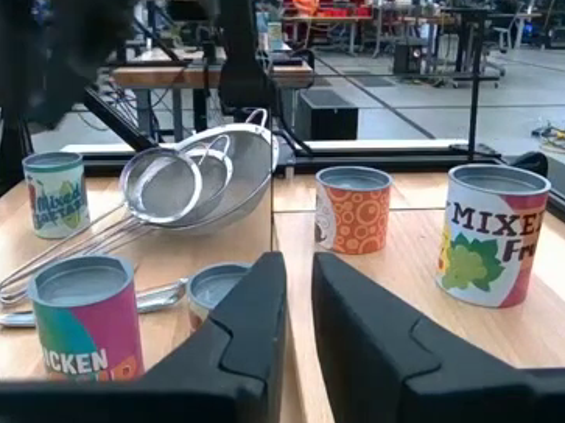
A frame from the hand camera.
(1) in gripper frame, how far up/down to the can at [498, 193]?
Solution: 6 centimetres down.
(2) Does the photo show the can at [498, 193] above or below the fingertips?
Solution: Above.
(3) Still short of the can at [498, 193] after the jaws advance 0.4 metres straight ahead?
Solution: No.
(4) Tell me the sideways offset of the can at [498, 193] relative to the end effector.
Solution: 14 centimetres to the right.
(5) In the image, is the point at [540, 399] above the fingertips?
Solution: No.
